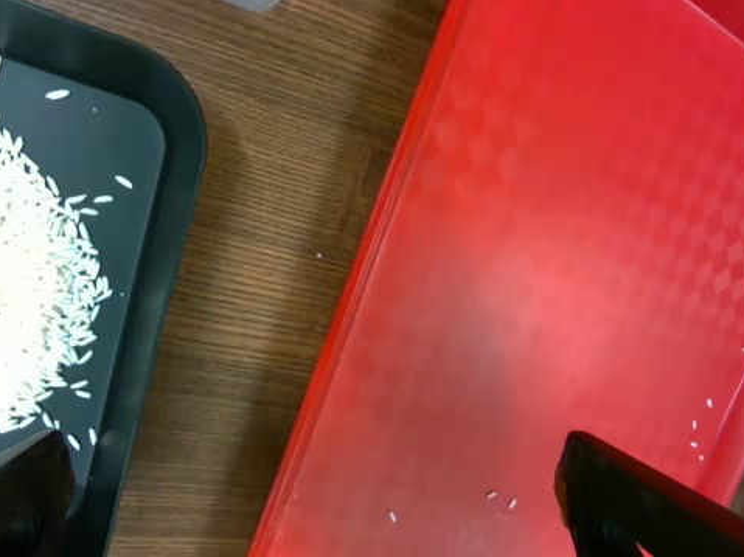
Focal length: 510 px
[request] The black tray at [123, 129]: how do the jaws need to move on all three axes to get there? (in cm)
[reply] 6.7 centimetres to the left, 4.3 centimetres up and 10.7 centimetres forward
[request] Is it a move to the right to line the TCP up with the red tray at [578, 295]?
[reply] Yes
[request] Along the gripper's forward direction, how far do the fingertips have left to the red tray at [578, 295]? (in cm)
[reply] 15.4 centimetres
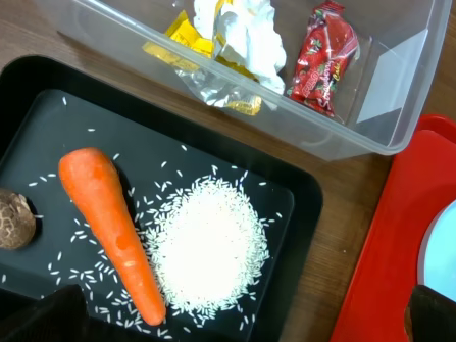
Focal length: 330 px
[request] The black tray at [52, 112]: how do the jaws need to move on all three axes to get there? (in cm)
[reply] 16.6 centimetres to the left, 0.5 centimetres up and 20.5 centimetres forward
[request] Is it a move to the right to line the TCP up with the carrot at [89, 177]?
[reply] No
[request] Along the gripper's forward direction, how far do the fingertips have left to the carrot? (in cm)
[reply] 15.0 centimetres
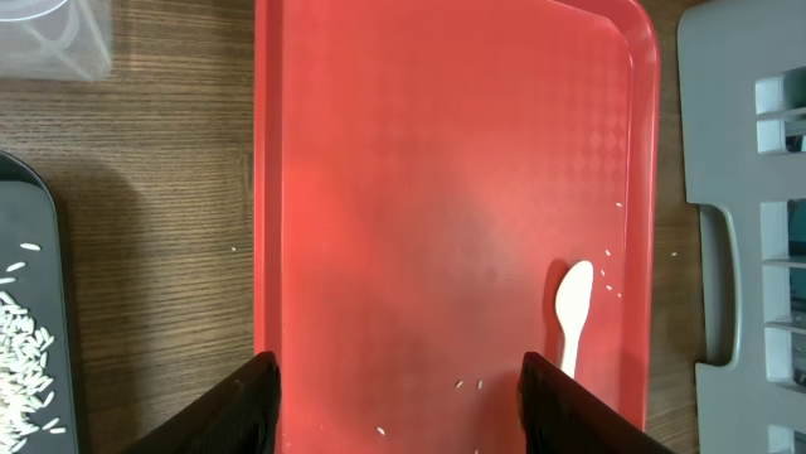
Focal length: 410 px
[request] Is it a move to the right to line the TCP up with the spoon?
[reply] Yes
[request] Along the gripper's forward direction, how far do the fingertips have left to the spoon? (in cm)
[reply] 16.9 centimetres
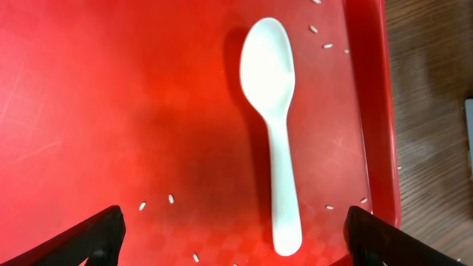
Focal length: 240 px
[request] Is it a move to the right to line the TCP up with the spoon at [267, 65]?
[reply] Yes
[request] Along the gripper's forward direction, how far do the fingertips have left to the spoon? (in cm)
[reply] 6.5 centimetres
